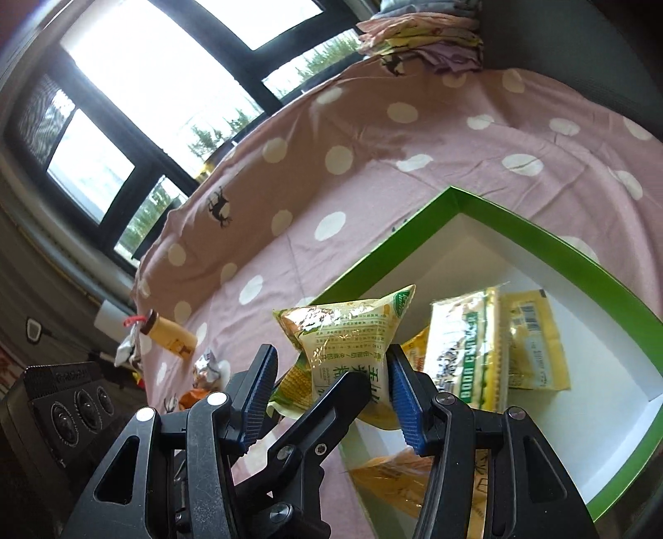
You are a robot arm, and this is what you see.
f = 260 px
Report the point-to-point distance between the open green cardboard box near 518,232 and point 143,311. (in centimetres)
Approx. 92.0 centimetres

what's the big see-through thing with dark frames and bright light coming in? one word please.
window

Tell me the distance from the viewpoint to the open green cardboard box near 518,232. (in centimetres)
Approx. 15.9 centimetres

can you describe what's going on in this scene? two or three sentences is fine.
a black gripper is holding a small yellow and green snack-style packet over an open box with a green rim and white inside, which has more packets in it. the box sits on a pink cloth with white polka dots. behind it there's a stack of folded fabric, a bottle on its side and big dark-framed windows letting in bright light.

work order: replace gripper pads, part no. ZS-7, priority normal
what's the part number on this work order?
it's ZS-7

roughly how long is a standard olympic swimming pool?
50 metres

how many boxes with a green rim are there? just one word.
one

